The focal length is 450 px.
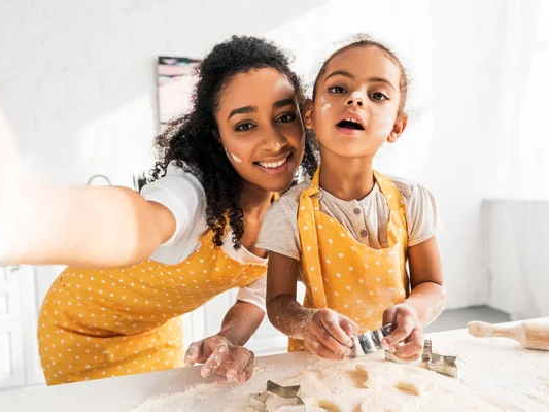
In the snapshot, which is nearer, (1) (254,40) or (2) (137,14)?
(1) (254,40)

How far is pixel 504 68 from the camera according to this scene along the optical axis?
3.25 meters

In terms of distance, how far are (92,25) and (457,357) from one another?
2.47 metres

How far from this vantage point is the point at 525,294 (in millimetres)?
3019

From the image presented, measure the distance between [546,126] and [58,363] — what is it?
289cm

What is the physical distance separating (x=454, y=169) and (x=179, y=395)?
3.18 meters

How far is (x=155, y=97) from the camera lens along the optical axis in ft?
8.45

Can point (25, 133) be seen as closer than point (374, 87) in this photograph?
No

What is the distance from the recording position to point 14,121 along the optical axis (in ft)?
7.60

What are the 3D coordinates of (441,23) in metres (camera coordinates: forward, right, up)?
(3.29, 1.20, 1.32)

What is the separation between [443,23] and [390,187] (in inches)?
116

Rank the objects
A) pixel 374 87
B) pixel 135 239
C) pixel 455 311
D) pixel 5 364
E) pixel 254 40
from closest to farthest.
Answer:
pixel 135 239 → pixel 374 87 → pixel 254 40 → pixel 5 364 → pixel 455 311

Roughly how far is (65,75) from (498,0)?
118 inches

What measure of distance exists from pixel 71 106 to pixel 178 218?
2084 mm

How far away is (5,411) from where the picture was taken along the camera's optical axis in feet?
1.85

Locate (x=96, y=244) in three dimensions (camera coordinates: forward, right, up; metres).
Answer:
(0.37, -0.15, -0.03)

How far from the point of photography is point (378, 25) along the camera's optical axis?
10.2 ft

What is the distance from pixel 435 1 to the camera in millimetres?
3266

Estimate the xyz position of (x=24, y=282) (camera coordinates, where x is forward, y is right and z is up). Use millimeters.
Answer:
(2110, -1186, -363)

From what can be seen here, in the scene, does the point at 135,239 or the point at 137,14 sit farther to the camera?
the point at 137,14

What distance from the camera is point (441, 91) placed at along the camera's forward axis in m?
3.34

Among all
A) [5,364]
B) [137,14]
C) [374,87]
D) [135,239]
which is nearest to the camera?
[135,239]

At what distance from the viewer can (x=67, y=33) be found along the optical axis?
238cm
